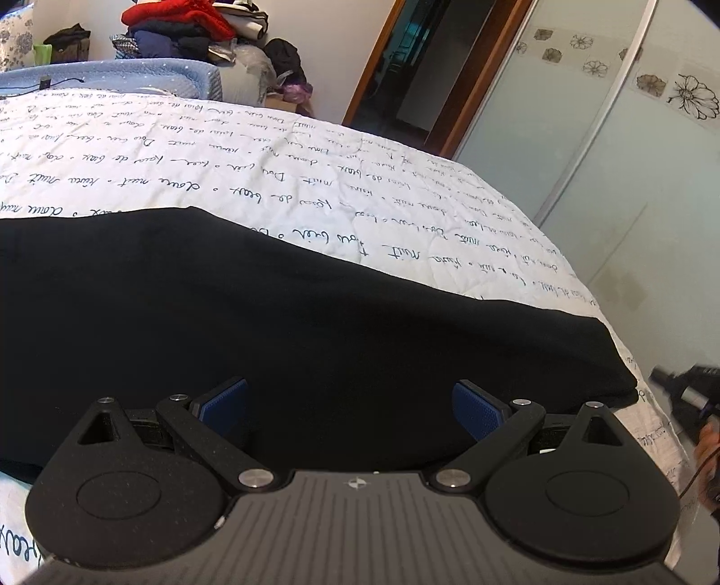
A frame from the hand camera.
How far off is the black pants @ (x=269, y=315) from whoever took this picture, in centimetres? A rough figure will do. Estimated at 23 centimetres.
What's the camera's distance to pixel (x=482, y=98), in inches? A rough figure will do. 52 inches or so.
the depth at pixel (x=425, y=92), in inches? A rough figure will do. 132 inches from the camera.
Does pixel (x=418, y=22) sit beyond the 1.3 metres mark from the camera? Yes
